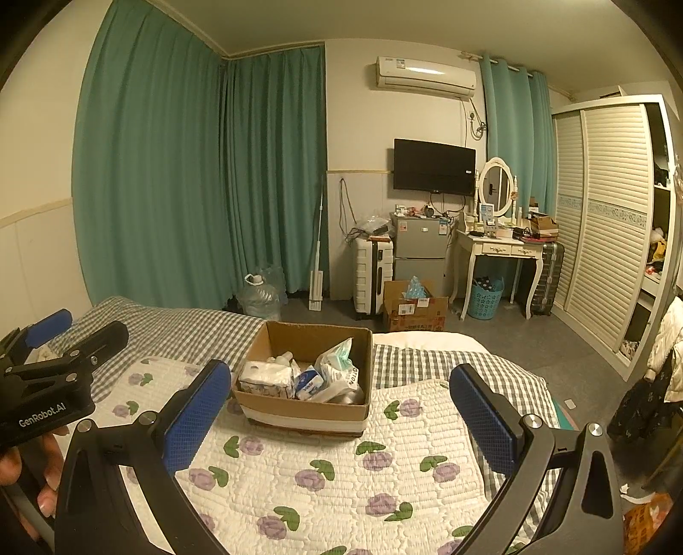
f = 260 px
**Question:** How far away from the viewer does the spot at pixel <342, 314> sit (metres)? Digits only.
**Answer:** 2.196

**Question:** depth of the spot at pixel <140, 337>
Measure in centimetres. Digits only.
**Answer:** 60.8

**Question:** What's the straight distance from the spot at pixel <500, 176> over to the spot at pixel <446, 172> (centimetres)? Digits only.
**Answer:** 54.7

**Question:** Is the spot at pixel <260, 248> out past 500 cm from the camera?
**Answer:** no

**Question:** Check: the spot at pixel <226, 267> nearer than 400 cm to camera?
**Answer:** yes

